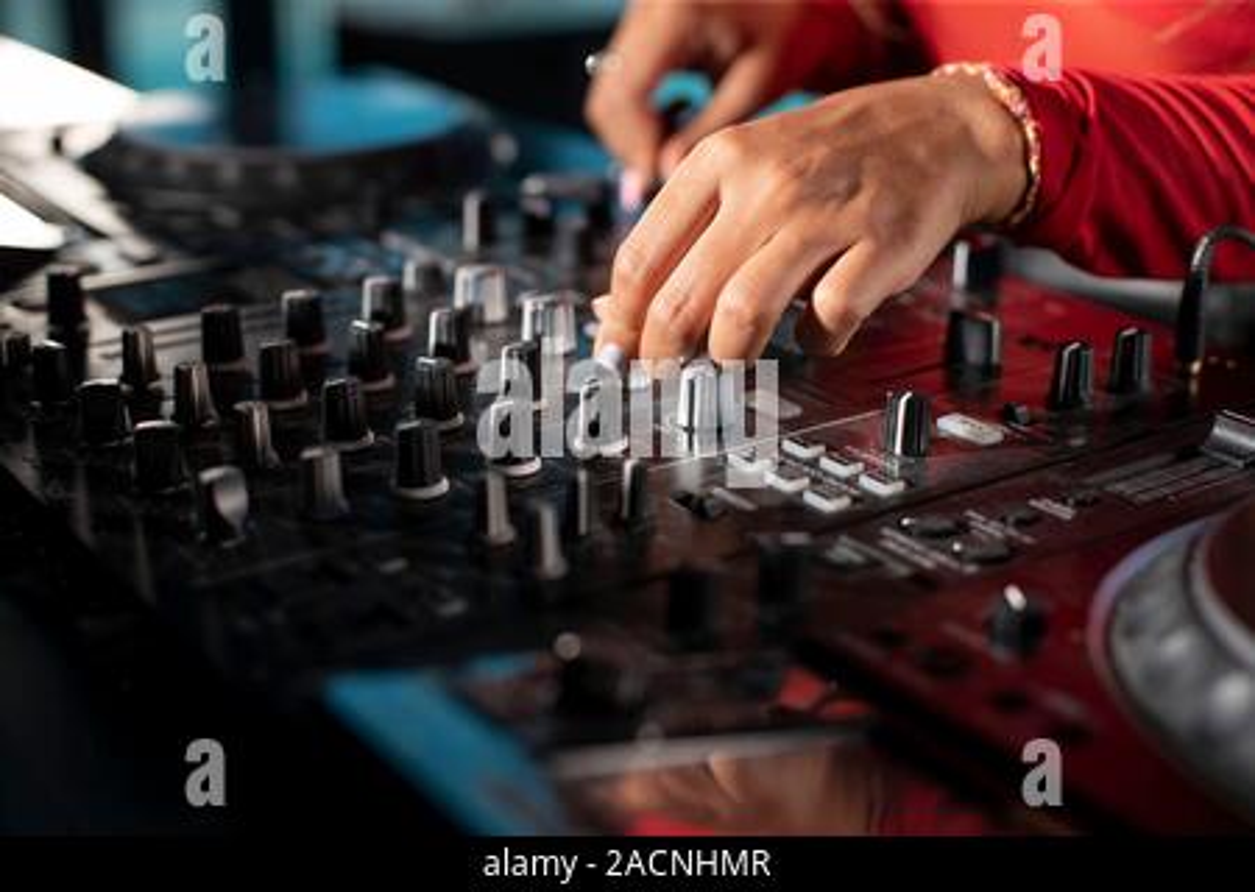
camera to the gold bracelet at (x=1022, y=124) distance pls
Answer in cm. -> 78.8 cm
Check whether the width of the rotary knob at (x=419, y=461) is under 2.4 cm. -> Yes
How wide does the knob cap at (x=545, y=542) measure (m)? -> 0.008 m
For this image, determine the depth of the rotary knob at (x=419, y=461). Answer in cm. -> 69.7 cm
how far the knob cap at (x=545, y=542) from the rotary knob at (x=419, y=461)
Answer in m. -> 0.063 m
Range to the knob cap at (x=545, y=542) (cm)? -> 64.9 cm
